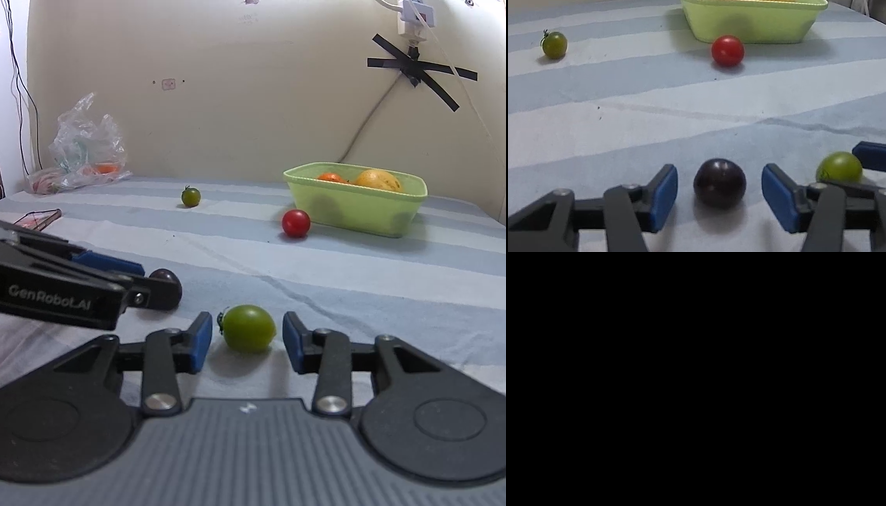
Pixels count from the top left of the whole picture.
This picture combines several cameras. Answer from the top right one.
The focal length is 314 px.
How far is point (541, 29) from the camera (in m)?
0.347
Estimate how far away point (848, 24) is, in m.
0.459
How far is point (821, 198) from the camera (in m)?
0.094
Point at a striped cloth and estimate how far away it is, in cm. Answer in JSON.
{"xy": [674, 112], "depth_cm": 22.9}
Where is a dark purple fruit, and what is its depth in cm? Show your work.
Position in the image: (718, 183)
Endpoints: (695, 176), (744, 192)
Size in pixels = sqrt((744 - 695)^2 + (192 - 176)^2) = 52 px
Physical size ≈ 2.7 cm
Depth = focal length * physical size / size in pixels = 314 * 2.7 / 52 = 16.3 cm
